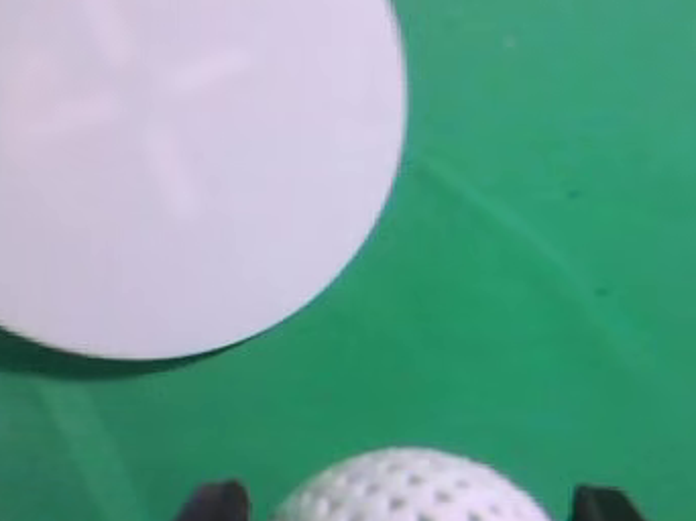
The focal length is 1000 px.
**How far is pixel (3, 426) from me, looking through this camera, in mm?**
I'd estimate 242 millimeters.

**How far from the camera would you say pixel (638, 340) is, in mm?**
Somewhere near 238 millimeters.

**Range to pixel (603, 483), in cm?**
It's about 24.1 centimeters away.

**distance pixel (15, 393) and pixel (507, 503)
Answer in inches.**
About 6.5 inches apart.

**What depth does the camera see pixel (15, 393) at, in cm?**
It's 24.1 centimeters away.

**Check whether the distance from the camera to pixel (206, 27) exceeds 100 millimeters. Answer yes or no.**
yes

